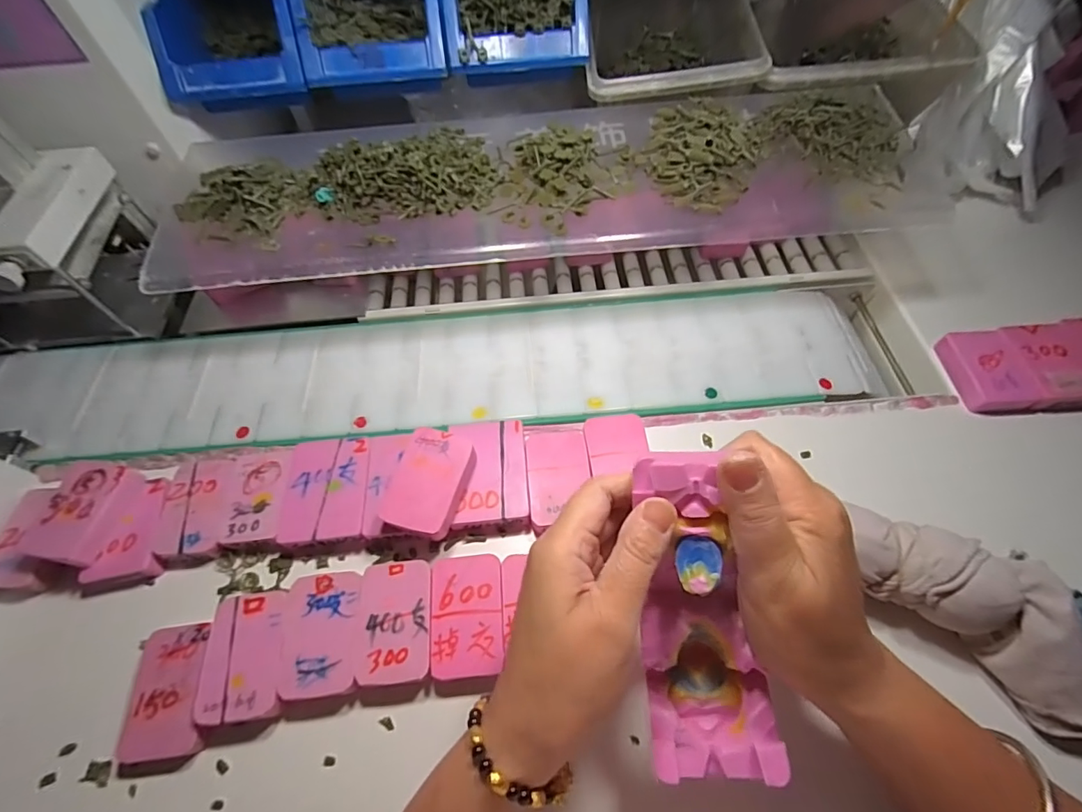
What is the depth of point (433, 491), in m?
0.326
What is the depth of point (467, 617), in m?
0.302
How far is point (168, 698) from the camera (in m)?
0.287
